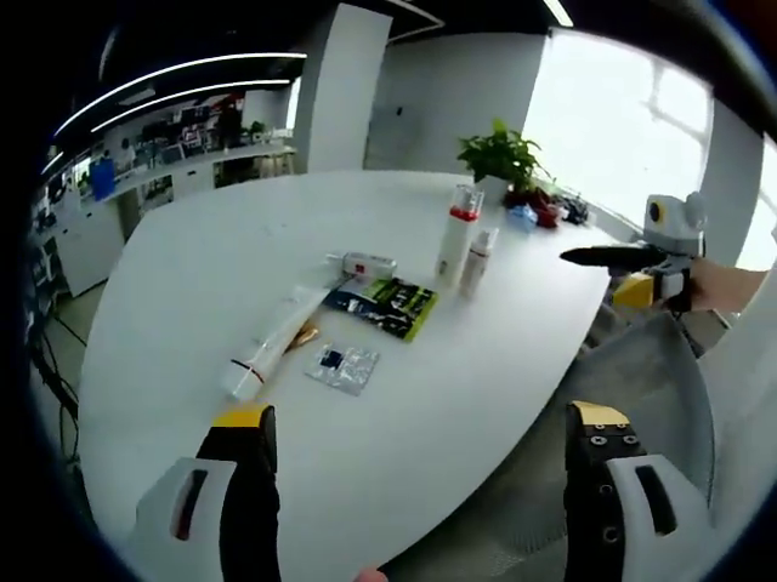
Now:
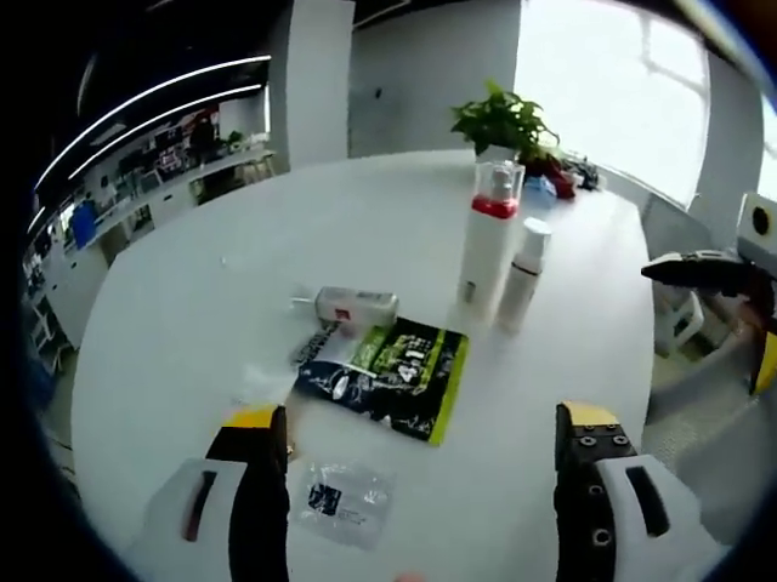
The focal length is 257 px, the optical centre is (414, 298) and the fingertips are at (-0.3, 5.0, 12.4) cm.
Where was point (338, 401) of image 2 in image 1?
[350, 312]
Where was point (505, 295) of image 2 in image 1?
[464, 270]
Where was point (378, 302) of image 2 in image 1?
[384, 263]
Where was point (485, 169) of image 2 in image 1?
[461, 192]
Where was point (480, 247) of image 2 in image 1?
[451, 239]
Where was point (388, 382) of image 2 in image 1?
[383, 307]
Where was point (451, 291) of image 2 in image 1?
[431, 267]
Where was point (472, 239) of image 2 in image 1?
[448, 234]
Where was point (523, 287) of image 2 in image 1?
[476, 265]
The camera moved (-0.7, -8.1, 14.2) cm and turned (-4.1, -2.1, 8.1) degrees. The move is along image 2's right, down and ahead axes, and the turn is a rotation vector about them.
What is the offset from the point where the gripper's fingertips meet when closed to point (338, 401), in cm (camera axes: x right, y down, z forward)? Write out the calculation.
Same point in image 1: (350, 312)
Lens distortion: too large to triangulate
Depth by eye ≈ 19.3 cm
Right of the camera ≈ -6.3 cm
Down from the camera ≈ 8.5 cm
From the fingertips = (right, down, depth) − fingertips = (-6.3, 8.5, 19.3) − (-0.3, 5.0, 12.4) = (-6.0, 3.5, 6.9) cm
Would closing now pinch that exact spot? no
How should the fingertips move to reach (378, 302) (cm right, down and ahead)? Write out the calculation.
Same point in image 1: (384, 263)
Lens distortion: small
Without the rotation = (384, 263) rotated by (4.1, 2.1, -8.1) degrees = (387, 248)
Parallax in y = 248 − 302 = -54 px
Pixels from centre = 248 − 298 = -50 px
Depth = (focal length × move down − pixels from centre × move ahead) / parallax = (257 × (-8.1) − (-50) × 14.2) / (-54) = (-2081.7 − (-710)) / (-54) = -1371.7 / (-54) = 25.4 cm
Right of the camera = (x − centre x) × depth / focal length = (378 − 414) × 25.4 / 257 = -3.6 cm
Down from the camera = (y − centre y) × depth / focal length = (302 − 298) × 25.4 / 257 = 0.4 cm
From the fingertips = (right, down, depth) − fingertips = (-3.6, 0.4, 25.4) − (-0.3, 5.0, 12.4) = (-3.3, -4.6, 13.0) cm
Would closing now pinch that exact spot? no
